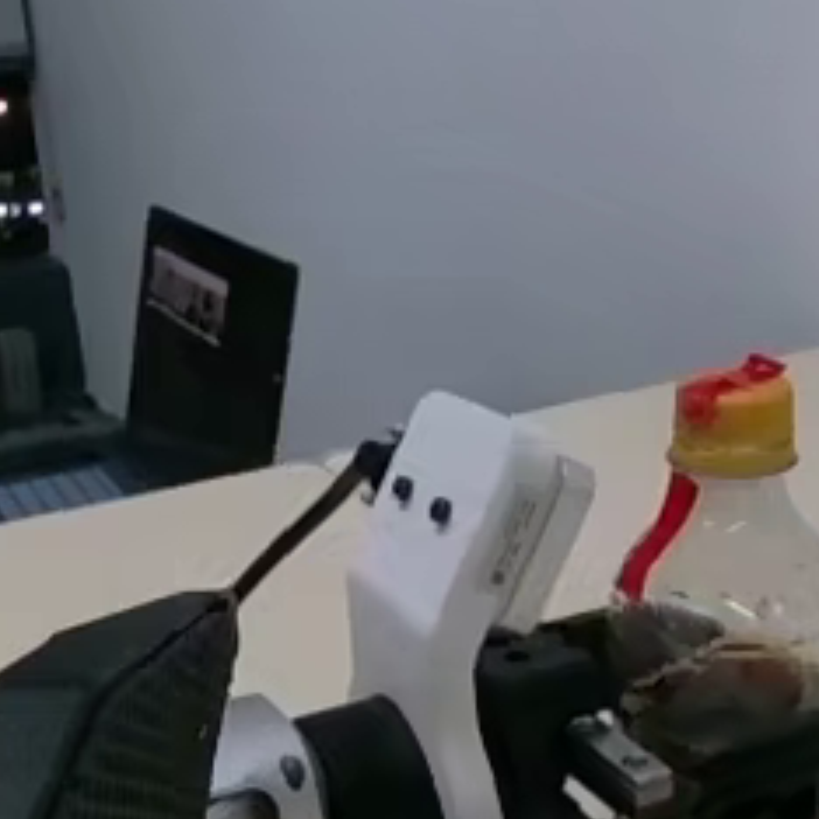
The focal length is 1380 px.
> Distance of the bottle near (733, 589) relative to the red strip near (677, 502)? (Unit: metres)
0.026 m
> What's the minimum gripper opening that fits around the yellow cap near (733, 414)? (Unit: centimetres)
2.8 cm
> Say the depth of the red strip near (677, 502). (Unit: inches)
13.5 in
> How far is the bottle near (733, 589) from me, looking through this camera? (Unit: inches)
13.1 in
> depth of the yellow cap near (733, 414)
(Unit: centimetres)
33.2 cm
